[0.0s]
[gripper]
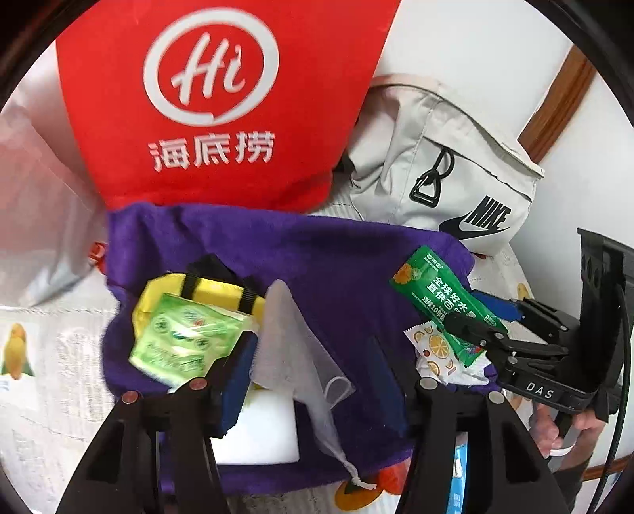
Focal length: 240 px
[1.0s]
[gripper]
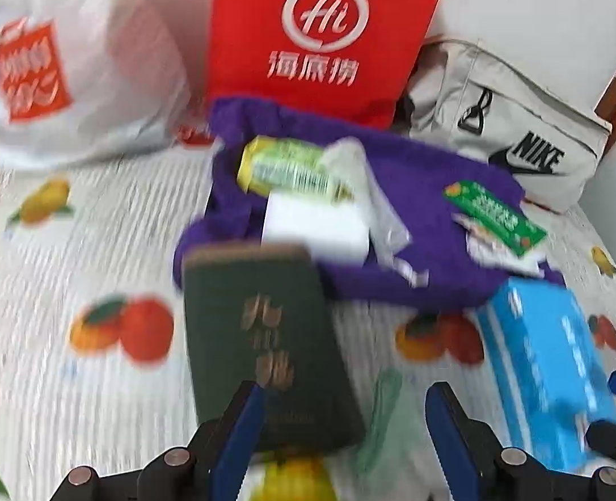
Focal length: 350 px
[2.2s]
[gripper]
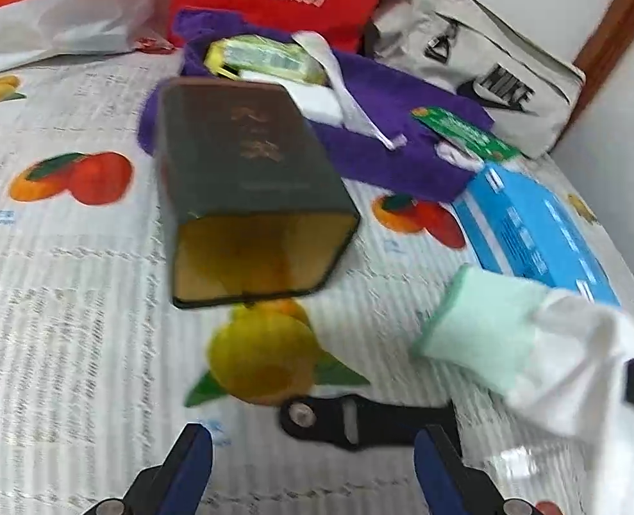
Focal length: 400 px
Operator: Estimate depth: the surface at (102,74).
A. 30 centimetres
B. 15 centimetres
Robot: A. 30 centimetres
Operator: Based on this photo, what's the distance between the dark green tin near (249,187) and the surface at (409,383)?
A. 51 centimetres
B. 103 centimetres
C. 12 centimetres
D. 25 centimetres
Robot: C. 12 centimetres
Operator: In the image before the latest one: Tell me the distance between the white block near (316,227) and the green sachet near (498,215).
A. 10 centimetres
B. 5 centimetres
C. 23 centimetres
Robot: C. 23 centimetres
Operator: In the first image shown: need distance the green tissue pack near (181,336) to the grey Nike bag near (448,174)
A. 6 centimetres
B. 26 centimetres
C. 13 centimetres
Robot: B. 26 centimetres
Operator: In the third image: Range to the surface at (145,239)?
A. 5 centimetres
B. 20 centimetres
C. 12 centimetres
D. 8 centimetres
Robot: B. 20 centimetres
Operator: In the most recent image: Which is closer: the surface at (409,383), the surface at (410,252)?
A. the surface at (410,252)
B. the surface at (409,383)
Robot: B. the surface at (409,383)
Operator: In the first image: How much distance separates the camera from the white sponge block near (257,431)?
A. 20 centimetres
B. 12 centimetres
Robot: B. 12 centimetres
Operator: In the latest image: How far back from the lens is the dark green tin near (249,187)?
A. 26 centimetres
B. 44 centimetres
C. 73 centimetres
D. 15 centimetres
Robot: D. 15 centimetres
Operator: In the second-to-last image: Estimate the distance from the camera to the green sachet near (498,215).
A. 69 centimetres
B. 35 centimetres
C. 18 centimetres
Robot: B. 35 centimetres
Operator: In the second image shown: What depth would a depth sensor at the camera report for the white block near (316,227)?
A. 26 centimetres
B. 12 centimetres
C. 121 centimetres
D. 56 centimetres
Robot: A. 26 centimetres
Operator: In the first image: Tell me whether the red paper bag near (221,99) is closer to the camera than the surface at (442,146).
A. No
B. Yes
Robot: B. Yes
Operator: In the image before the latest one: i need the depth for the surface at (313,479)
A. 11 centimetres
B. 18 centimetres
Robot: B. 18 centimetres
